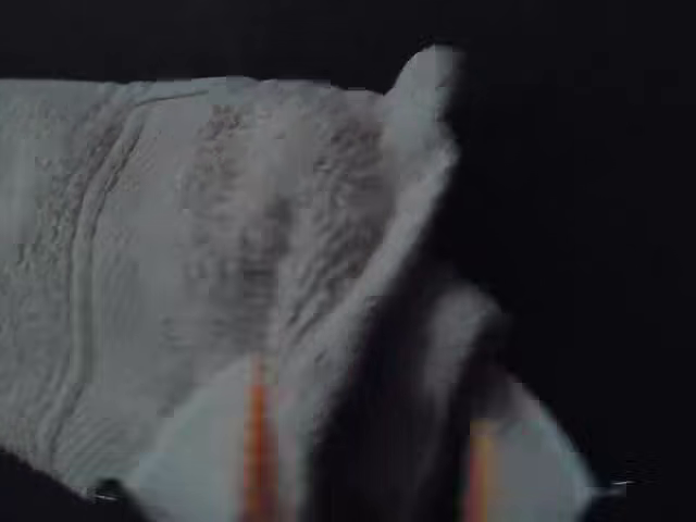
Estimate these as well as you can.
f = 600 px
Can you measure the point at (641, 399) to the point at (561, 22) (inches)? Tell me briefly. They're about 3.5 inches apart.
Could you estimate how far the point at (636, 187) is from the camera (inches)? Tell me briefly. Close to 4.5 inches.
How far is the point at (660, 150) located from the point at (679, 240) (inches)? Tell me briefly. Looks like 0.8 inches.
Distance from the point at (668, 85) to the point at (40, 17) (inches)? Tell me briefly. About 8.4 inches.
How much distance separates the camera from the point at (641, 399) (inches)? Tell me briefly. That's 4.3 inches.
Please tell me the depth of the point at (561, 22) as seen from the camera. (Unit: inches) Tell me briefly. 4.9 inches or so.
